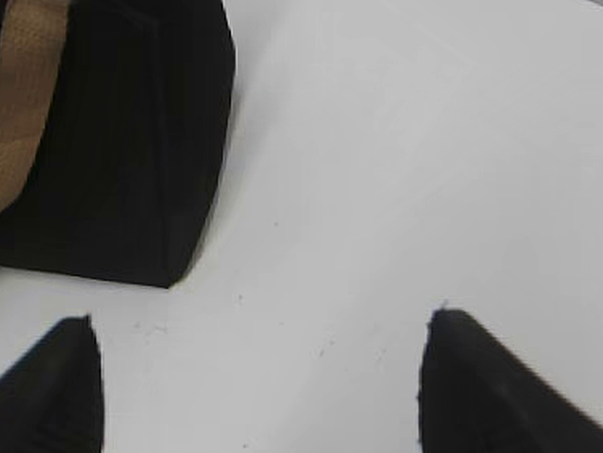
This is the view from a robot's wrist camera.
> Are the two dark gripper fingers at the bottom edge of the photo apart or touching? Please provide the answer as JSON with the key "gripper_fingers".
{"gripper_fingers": "apart"}
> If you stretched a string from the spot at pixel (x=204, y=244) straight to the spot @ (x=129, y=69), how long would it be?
6 inches.
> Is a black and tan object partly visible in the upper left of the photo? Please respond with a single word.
Yes
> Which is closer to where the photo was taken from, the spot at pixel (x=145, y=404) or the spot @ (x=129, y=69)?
The spot @ (x=129, y=69).
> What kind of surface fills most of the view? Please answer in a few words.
A plain white surface with small dark marks
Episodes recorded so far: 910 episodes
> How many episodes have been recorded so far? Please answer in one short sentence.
A total of 910 episodes have been recorded so far.
